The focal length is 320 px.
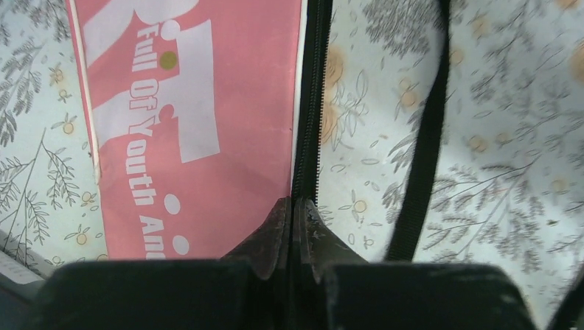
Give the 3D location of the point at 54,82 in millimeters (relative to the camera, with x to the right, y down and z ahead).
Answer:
(-187, -65, 253)

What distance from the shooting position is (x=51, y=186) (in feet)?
0.834

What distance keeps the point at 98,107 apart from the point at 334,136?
16.8cm

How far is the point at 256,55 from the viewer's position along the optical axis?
0.500ft

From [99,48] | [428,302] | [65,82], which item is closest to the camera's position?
[428,302]

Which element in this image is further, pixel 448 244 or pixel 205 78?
pixel 448 244

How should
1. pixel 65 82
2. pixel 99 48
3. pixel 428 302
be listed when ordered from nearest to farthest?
pixel 428 302, pixel 99 48, pixel 65 82

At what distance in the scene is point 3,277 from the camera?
0.220m

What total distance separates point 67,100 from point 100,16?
0.077 metres

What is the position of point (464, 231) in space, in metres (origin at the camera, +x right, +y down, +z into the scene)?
(0.131, 0.050, 0.234)

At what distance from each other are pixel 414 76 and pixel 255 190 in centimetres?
15.9

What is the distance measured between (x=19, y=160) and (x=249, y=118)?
0.728 ft

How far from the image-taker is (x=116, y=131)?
209mm

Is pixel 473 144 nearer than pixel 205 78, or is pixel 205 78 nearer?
pixel 205 78

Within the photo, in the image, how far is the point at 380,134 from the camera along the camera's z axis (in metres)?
0.237

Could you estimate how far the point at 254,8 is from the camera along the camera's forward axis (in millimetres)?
155

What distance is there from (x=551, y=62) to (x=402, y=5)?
0.390 ft

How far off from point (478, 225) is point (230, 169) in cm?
19.2

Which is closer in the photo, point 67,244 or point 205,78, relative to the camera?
point 205,78

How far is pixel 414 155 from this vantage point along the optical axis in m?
0.236

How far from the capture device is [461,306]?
30mm

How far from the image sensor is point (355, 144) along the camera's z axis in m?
0.239

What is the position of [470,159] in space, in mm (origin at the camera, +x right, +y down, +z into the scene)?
(135, -4, 233)
